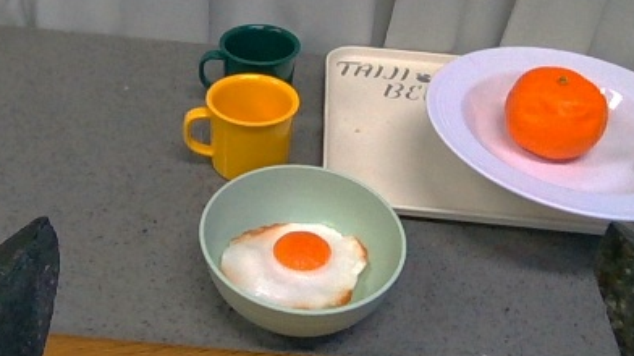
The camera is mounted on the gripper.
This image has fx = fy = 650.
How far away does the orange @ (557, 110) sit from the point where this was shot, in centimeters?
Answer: 48.8
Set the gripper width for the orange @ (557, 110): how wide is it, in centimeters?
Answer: 7.4
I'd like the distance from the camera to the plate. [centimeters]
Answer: 48.2
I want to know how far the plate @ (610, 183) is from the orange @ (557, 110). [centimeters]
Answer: 6.7
